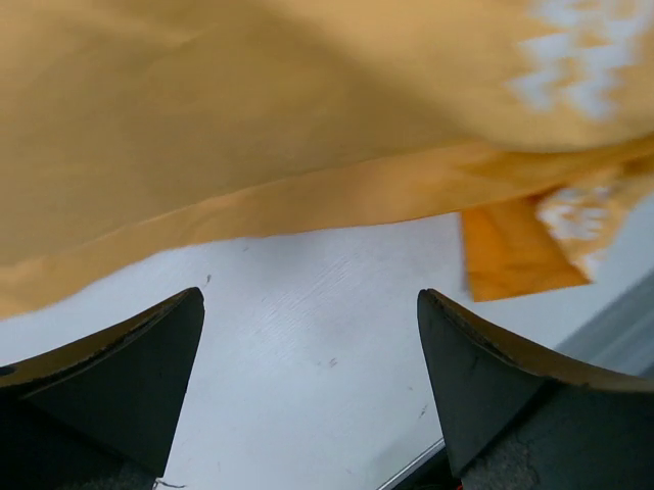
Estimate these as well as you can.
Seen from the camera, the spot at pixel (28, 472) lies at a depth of 66 millimetres.
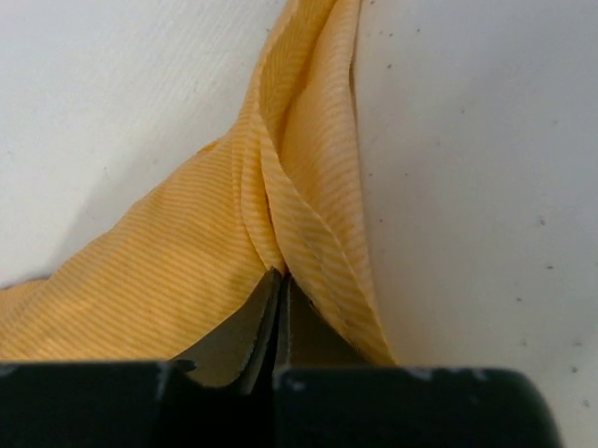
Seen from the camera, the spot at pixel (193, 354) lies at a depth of 81 millimetres.
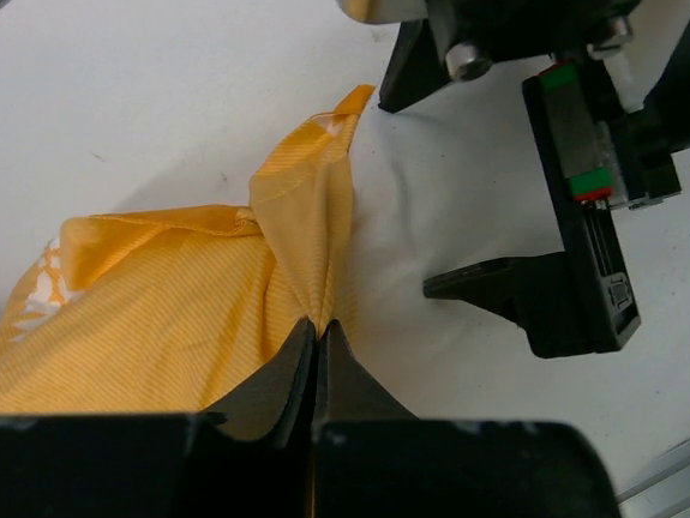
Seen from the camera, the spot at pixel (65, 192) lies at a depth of 456 millimetres.
